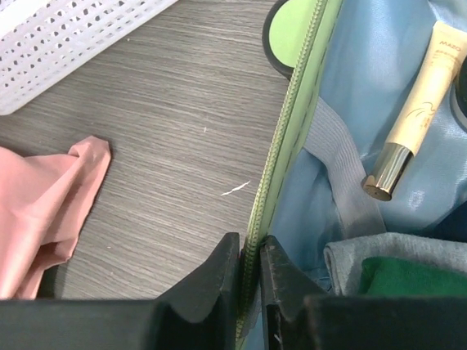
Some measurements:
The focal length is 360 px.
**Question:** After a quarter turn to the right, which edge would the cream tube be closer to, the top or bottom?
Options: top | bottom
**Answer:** bottom

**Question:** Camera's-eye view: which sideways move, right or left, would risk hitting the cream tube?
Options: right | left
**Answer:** right

